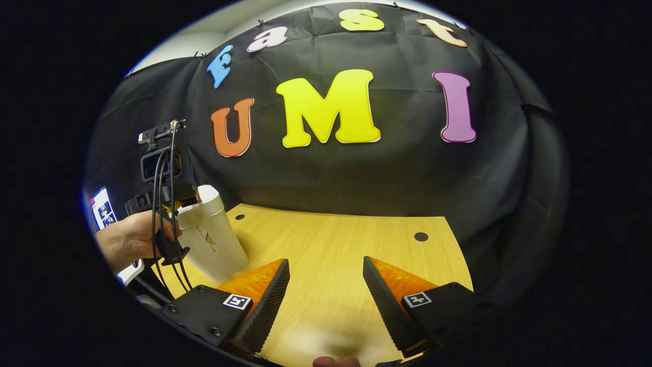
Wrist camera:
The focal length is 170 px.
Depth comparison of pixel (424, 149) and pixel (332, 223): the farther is pixel (332, 223).
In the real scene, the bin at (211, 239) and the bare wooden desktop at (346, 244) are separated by 0.415 metres, point to point.
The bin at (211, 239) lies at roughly 0.318 metres from the camera.
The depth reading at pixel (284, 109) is 0.506 metres.
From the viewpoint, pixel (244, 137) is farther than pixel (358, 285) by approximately 0.243 metres.
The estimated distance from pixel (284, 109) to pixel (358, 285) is 0.670 metres.
